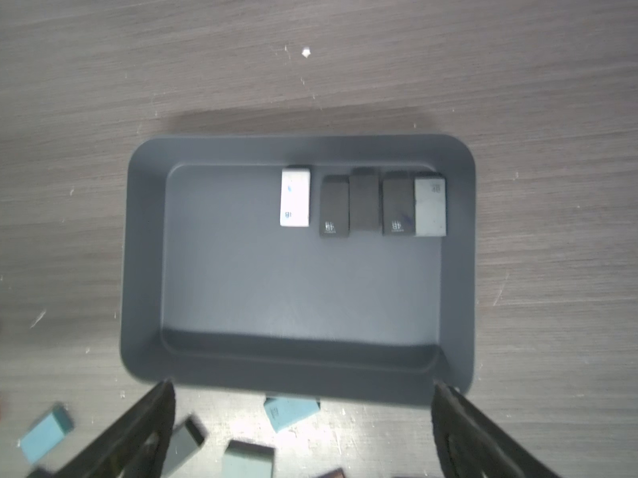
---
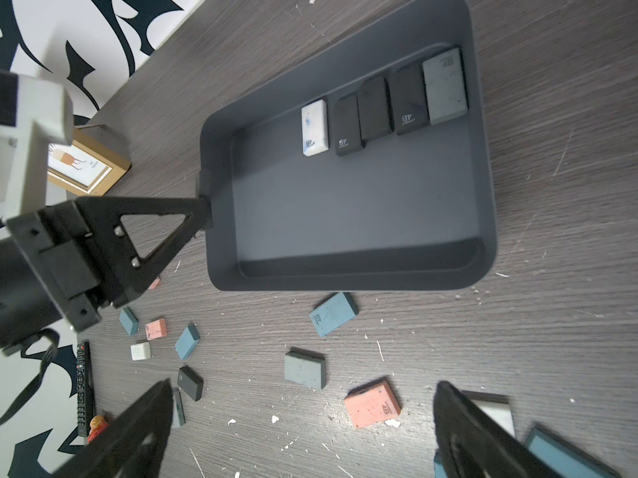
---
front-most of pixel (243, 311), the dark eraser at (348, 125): The dark eraser at (348, 125).
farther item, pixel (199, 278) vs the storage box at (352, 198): Pixel (199, 278).
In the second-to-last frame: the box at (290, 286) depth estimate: 0.241 metres.
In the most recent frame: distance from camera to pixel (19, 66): 0.450 metres.
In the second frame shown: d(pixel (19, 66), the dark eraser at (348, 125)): 0.618 metres.
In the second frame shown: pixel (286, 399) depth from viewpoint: 0.296 metres.
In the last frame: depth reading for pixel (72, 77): 0.495 metres.
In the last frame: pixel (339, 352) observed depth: 0.264 metres.
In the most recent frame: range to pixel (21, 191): 0.138 metres.
